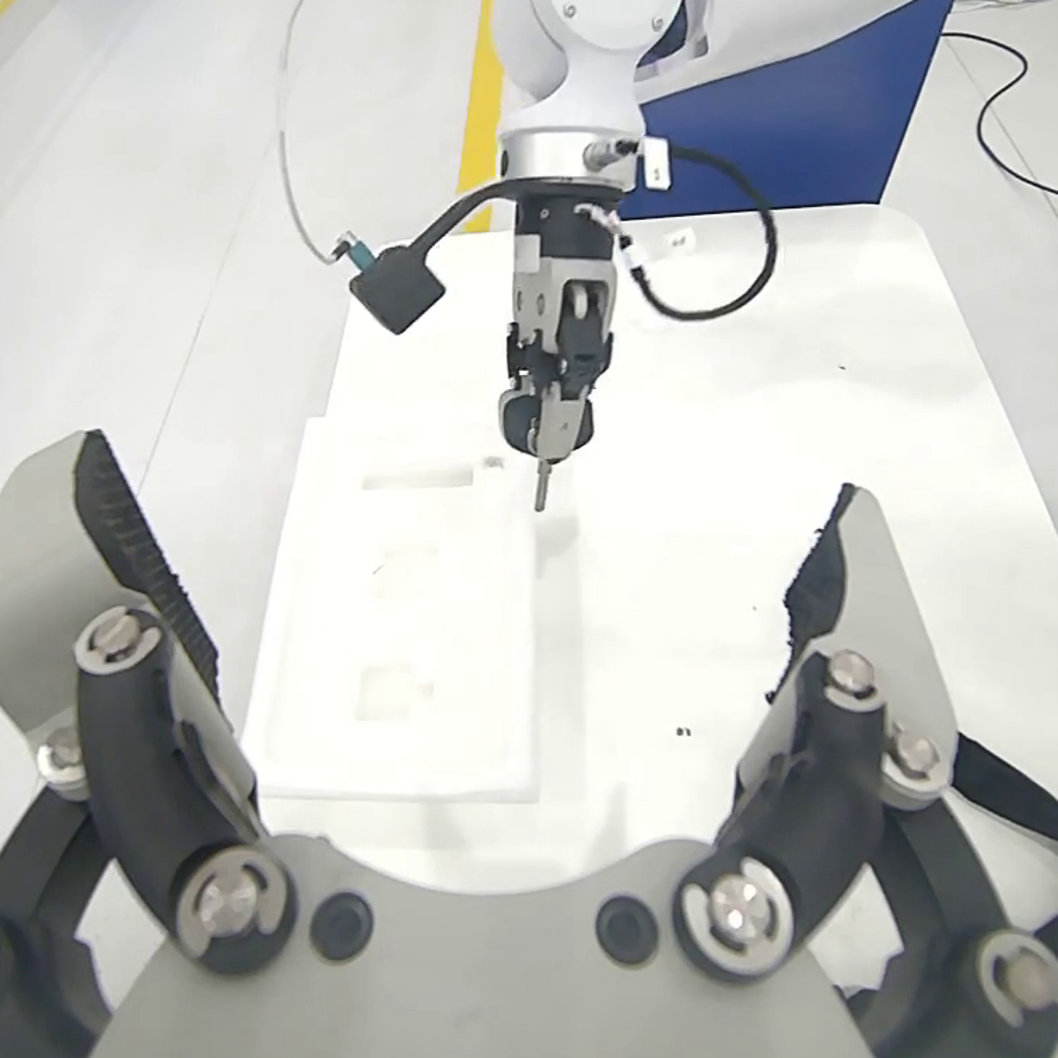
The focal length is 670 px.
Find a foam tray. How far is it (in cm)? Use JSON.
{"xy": [420, 605], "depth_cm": 49.7}
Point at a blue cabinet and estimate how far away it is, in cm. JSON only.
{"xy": [795, 112], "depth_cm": 68.1}
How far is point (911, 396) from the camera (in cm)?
56.7
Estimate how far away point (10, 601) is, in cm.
8.5
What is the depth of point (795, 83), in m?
0.655
